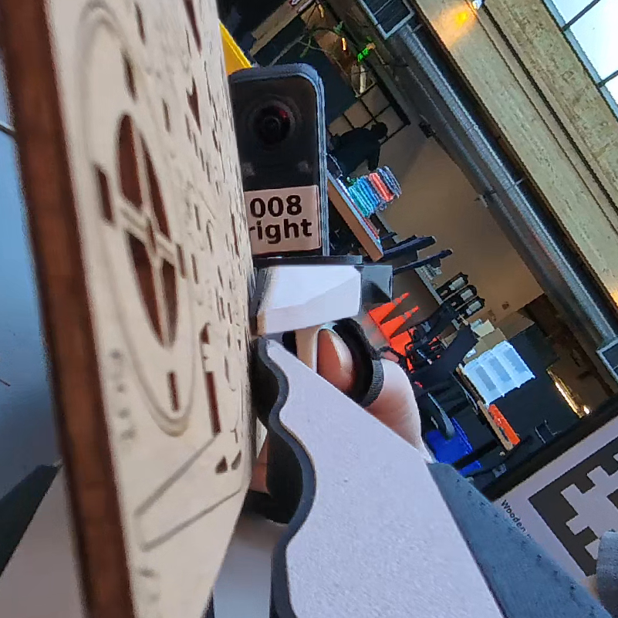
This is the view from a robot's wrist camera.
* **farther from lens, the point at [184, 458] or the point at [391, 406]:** point at [391, 406]
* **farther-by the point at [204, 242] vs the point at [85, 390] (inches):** 1.8
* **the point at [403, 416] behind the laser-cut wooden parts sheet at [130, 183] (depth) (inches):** 10.2
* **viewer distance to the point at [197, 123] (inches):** 3.8
